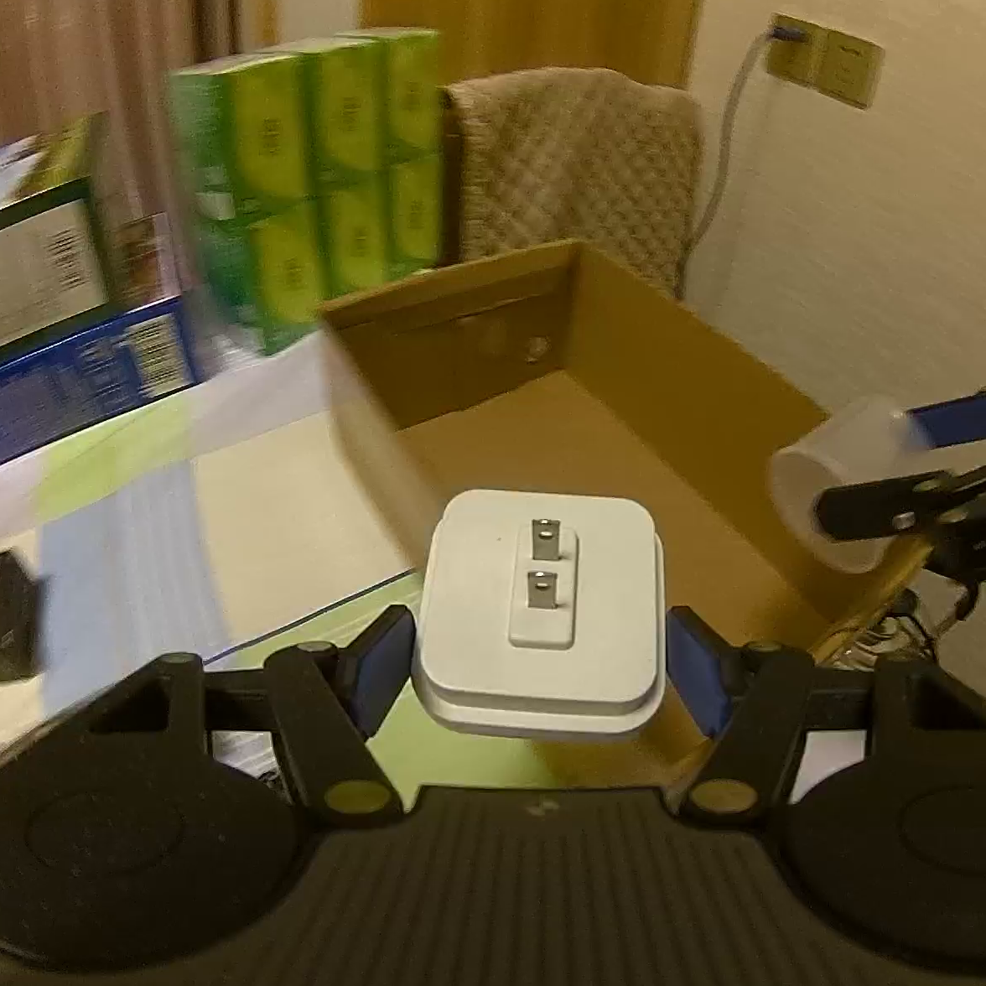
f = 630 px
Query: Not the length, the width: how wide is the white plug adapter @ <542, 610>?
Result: ~5.7 cm
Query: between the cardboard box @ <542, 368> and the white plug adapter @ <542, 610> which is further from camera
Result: the cardboard box
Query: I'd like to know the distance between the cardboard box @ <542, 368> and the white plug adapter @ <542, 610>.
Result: ~40.5 cm
